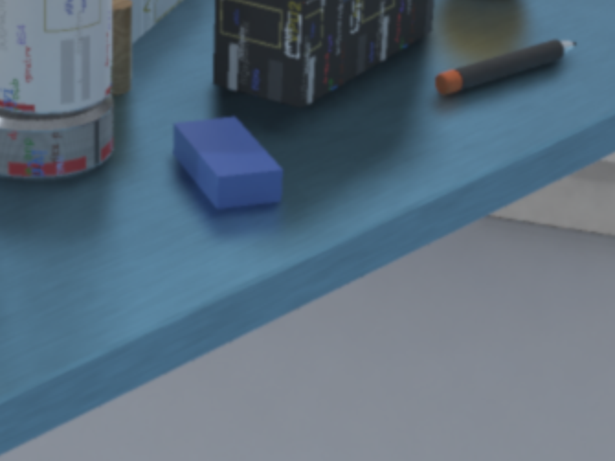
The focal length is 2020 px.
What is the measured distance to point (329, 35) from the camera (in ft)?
3.922

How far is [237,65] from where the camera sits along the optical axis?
1.201 metres

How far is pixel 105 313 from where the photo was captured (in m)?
0.949

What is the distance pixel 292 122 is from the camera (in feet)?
3.840

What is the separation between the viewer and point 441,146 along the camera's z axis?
1150mm
